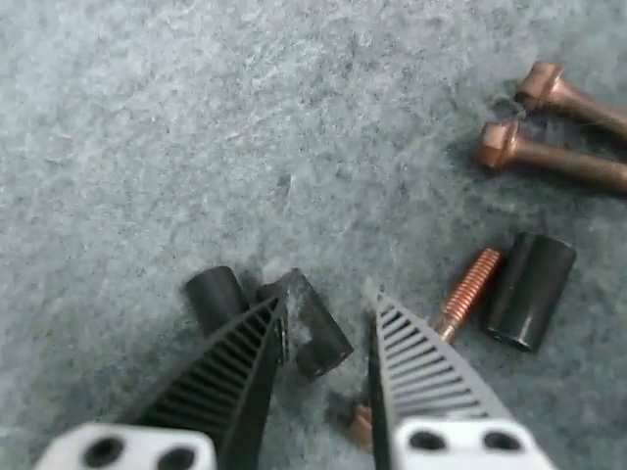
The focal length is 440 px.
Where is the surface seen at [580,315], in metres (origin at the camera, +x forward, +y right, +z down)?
(0.138, 0.083, 0.025)

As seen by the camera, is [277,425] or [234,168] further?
[234,168]

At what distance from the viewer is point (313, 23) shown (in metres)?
0.184

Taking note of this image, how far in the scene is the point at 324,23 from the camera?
183mm

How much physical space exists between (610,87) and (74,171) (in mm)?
208

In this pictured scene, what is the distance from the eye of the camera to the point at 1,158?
0.649 feet

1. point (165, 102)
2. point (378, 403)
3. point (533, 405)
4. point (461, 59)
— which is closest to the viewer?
point (378, 403)

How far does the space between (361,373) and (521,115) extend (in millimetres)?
106

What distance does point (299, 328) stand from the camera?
0.145 meters

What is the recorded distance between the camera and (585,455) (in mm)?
128

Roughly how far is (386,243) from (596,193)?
70 mm

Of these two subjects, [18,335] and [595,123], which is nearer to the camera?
[595,123]

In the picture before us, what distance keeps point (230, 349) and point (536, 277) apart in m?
0.090

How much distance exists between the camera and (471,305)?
14.0 cm

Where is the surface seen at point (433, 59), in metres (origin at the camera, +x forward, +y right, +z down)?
(0.169, 0.046, -0.067)

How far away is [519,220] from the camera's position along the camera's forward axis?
0.148 metres

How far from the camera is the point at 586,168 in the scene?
14.1cm

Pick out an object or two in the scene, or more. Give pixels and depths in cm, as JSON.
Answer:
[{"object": "black sleeve", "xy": [529, 290], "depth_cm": 13.0}]
